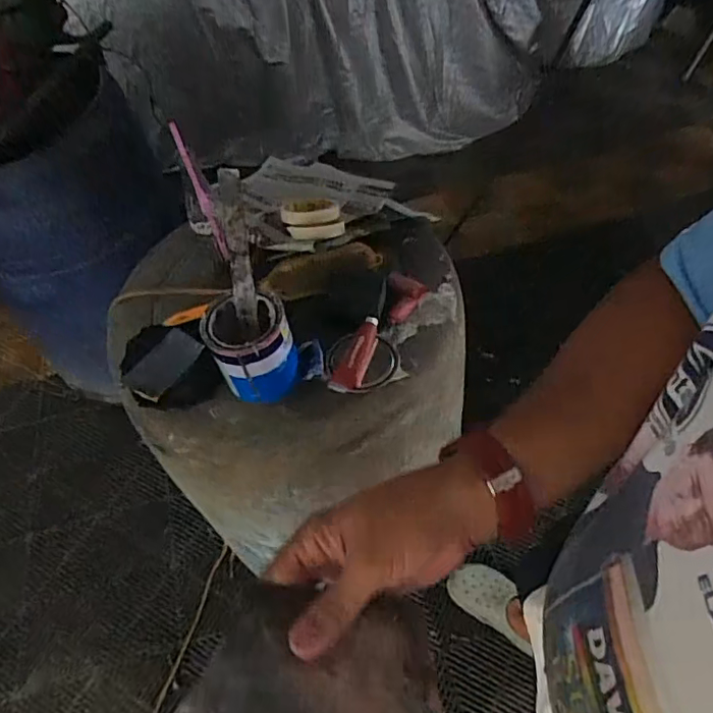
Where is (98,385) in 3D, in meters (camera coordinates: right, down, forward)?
(-0.744, 0.084, 1.654)

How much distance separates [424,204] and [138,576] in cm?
168.0

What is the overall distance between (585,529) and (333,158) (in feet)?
7.645

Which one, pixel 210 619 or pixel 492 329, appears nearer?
pixel 210 619

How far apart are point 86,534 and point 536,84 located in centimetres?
239.3

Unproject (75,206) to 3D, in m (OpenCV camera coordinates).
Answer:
(-0.664, -0.356, 1.359)

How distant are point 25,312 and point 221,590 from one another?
86.7cm

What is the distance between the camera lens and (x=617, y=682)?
1.115 ft

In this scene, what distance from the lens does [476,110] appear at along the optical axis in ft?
7.839

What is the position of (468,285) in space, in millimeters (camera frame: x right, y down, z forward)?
(394, -250, 2028)

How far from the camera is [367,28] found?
6.837 feet

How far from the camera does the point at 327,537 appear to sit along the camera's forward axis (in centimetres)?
36.6

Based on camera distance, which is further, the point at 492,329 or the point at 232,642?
the point at 492,329

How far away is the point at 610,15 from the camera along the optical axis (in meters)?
2.340

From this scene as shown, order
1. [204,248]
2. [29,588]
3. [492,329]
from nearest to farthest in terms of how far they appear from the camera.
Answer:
[204,248] < [29,588] < [492,329]

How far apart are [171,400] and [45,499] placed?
1196 mm

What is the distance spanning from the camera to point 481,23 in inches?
90.33

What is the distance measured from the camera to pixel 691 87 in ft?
7.388

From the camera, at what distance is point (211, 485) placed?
0.812 m

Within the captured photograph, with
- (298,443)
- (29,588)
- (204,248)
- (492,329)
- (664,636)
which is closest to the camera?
(664,636)

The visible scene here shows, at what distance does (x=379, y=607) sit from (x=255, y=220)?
695mm

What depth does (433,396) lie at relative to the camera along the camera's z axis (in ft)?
2.633
